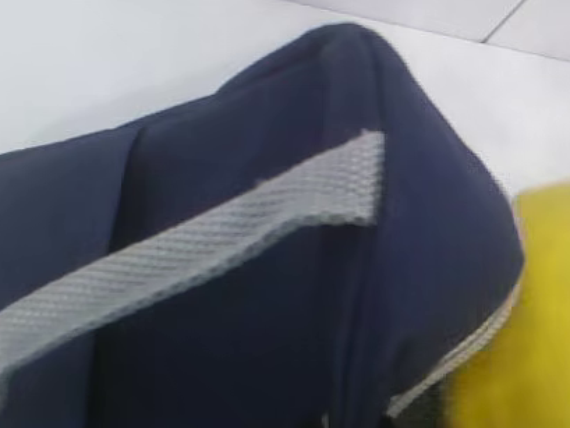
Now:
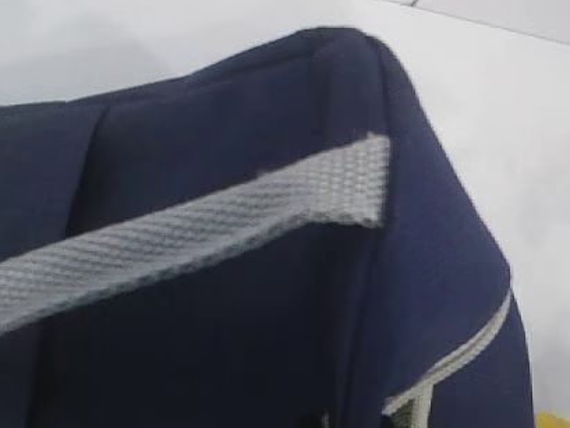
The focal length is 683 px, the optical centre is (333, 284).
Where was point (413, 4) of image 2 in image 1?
[485, 41]
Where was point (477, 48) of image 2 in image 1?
[550, 82]
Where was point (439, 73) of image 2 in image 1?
[512, 107]
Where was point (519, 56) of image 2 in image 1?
out of view
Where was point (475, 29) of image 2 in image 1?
[548, 64]
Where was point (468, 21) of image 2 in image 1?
[541, 56]
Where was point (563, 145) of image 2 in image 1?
out of view
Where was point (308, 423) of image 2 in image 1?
on the gripper
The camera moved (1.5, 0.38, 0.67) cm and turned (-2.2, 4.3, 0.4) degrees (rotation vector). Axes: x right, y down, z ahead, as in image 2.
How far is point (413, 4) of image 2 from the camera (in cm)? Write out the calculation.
Match in image 1: (485, 41)
Lens distortion: small
Corrected for the turn = (485, 41) rotated by (2.2, -4.3, -0.4) degrees = (432, 14)
Disparity in x = 432 − 413 = 19 px
Pixels from centre = 432 − 333 = 99 px
Depth = (focal length × move right − pixels from centre × move ahead) / disparity = (683 × 1.5 − 99 × 0.67) / 19 = (1024.5 − 66.33) / 19 = 958.17 / 19 = 50.4 cm
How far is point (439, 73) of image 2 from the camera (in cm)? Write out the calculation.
Match in image 1: (512, 107)
Lens distortion: small
Corrected for the turn = (512, 107) rotated by (2.2, -4.3, -0.4) degrees = (458, 81)
Disparity in x = 458 − 439 = 19 px
Pixels from centre = 458 − 333 = 125 px
Depth = (focal length × move right − pixels from centre × move ahead) / disparity = (683 × 1.5 − 125 × 0.67) / 19 = (1024.5 − 83.75) / 19 = 940.75 / 19 = 49.5 cm
